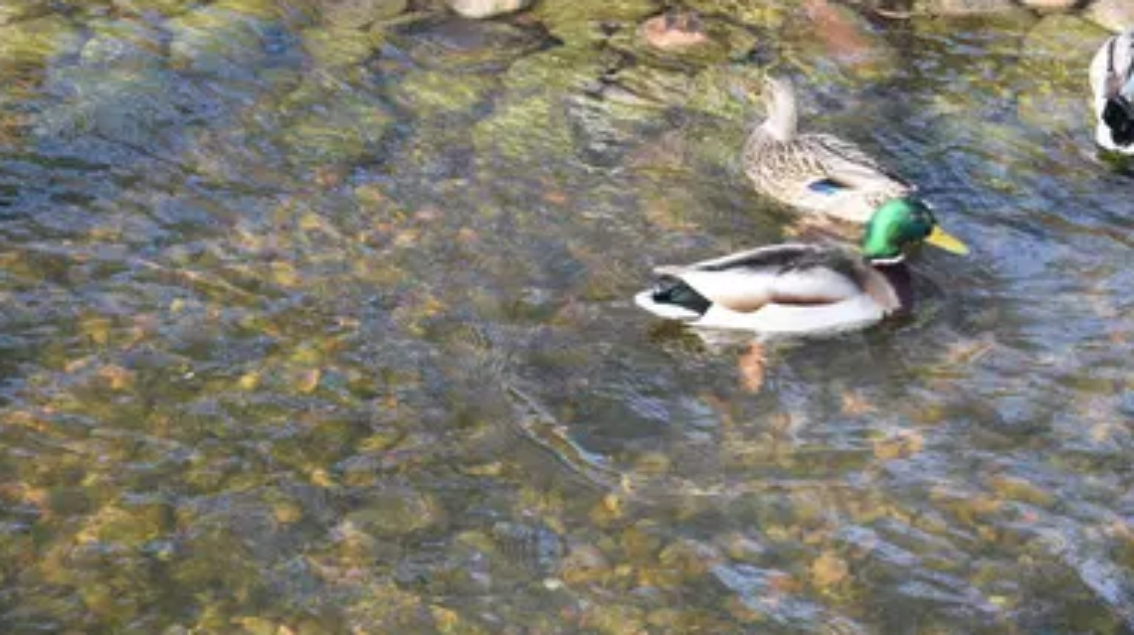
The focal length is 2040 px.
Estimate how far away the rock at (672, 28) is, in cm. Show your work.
Edges: (637, 34), (708, 35)
Physical size: about 33.7 cm
Size in the image = sqrt((708 - 637)^2 + (35 - 34)^2) = 71 px
Depth = focal length * physical size / size in the image = 2040 * 33.7 / 71 = 968.3 cm
